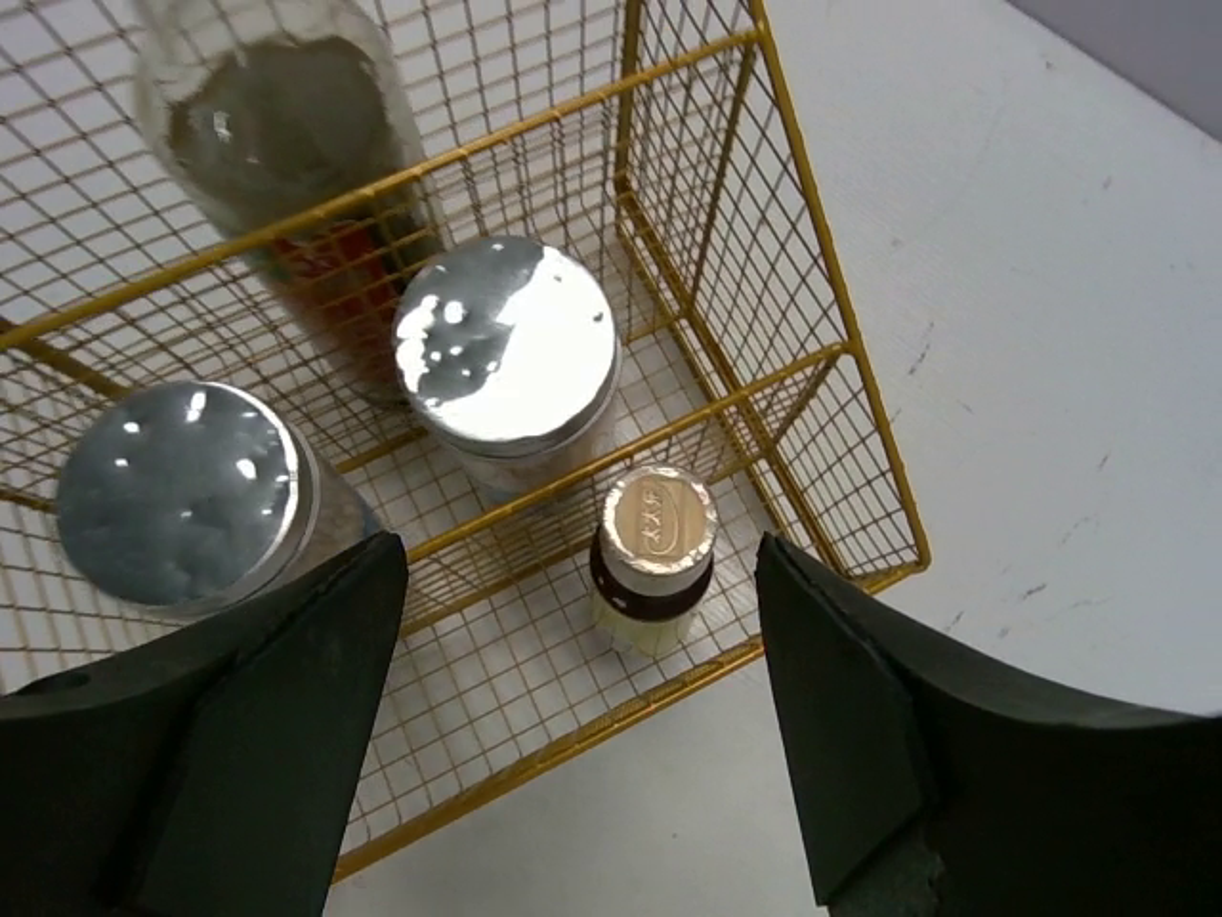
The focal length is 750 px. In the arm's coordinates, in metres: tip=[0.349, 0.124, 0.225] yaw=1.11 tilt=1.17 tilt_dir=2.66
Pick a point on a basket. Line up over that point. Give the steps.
Basket: at (625, 134)
Going straight down, the gripper lands at: (581, 630)
Error right in the picture ≈ 0.015 m
Error up in the picture ≈ 0.207 m
Picture right, in the arm's axes = (cos(yaw), sin(yaw)) = (cos(1.11), sin(1.11)) = (0.445, 0.896)
Picture up, in the arm's axes = (-sin(yaw), cos(yaw)) = (-0.896, 0.445)
Move = error right × picture right + error up × picture up = 0.015 × (0.445, 0.896) + 0.207 × (-0.896, 0.445) = (-0.179, 0.106) m
Target = tip + move = (0.349, 0.124) + (-0.179, 0.106) = (0.170, 0.230) m
Length of the move = √((-0.179)² + 0.106²) = 0.208 m
Lined up before the move (within 0.02 m)? 0.208 ≥ 0.02, so no
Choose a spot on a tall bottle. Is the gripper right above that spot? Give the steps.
Tall bottle: at (273, 109)
Going straight down, the gripper lands at: (581, 630)
Error right in the picture ≈ -0.071 m
Error up in the picture ≈ 0.099 m
Picture right, in the arm's axes = (cos(yaw), sin(yaw)) = (cos(1.11), sin(1.11)) = (0.445, 0.896)
Picture up, in the arm's axes = (-sin(yaw), cos(yaw)) = (-0.896, 0.445)
Move = error right × picture right + error up × picture up = -0.071 × (0.445, 0.896) + 0.099 × (-0.896, 0.445) = (-0.120, -0.020) m
Target = tip + move = (0.349, 0.124) + (-0.120, -0.020) = (0.229, 0.104) m
Length of the move = √((-0.120)² + (-0.020)²) = 0.122 m
Lined up (within 0.02 m)? 0.122 ≥ 0.02, so no
